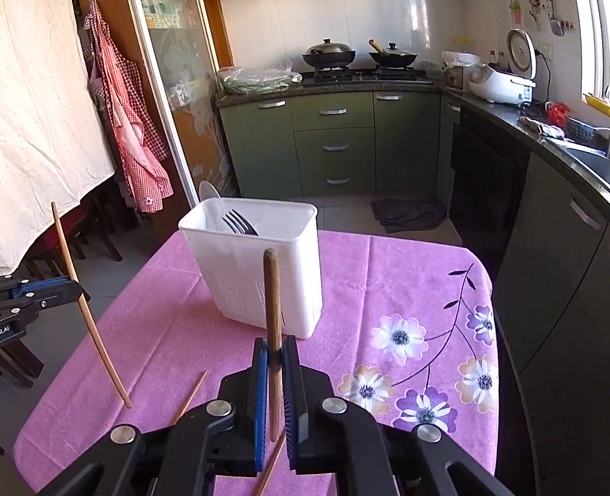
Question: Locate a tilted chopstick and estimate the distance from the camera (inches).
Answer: (89,315), 8.1 inches

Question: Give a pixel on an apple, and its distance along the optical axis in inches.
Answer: not in frame

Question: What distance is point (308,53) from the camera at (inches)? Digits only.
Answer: 61.8

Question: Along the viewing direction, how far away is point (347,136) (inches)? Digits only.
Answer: 66.3

